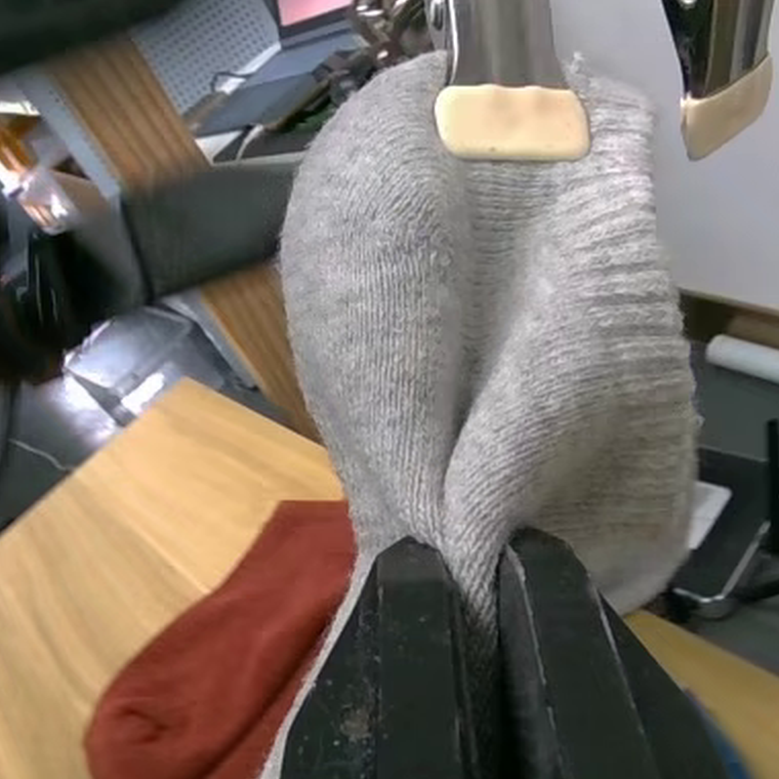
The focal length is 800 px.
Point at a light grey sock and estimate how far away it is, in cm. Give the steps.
Pixel: (490, 353)
Edge pixels: (297, 362), (680, 317)
Apparent size = sqrt((680 - 297)^2 + (362 - 317)^2) = 386 px
Actual size ≈ 5.0 cm
Depth = focal length * actual size / apparent size = 800 * 5.0 / 386 = 10.4 cm
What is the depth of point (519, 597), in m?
0.077
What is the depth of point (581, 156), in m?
0.107
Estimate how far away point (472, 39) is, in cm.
11.4
